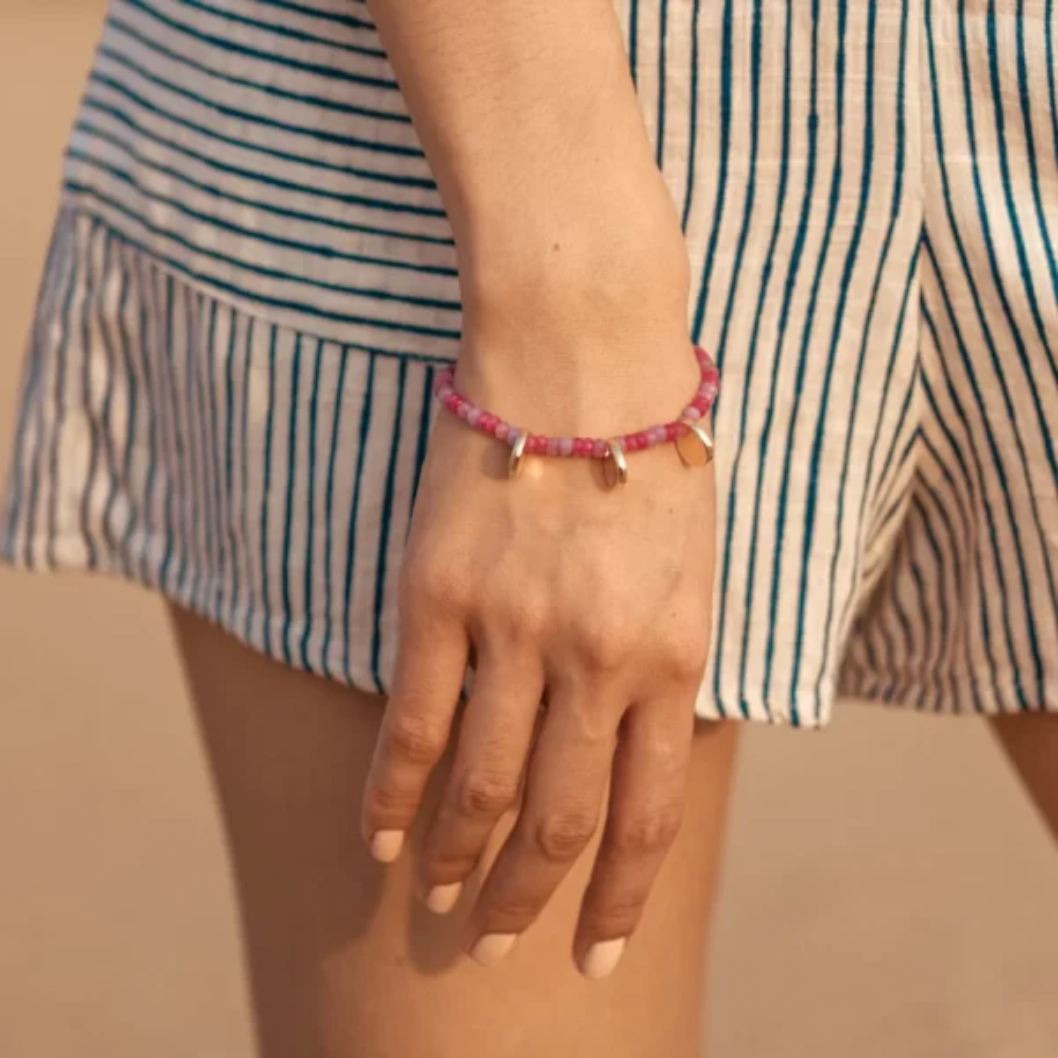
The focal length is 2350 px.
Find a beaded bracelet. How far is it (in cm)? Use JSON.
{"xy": [596, 448], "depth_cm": 52.3}
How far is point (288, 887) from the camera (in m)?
0.62
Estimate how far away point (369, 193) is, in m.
0.57
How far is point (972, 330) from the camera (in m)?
0.58
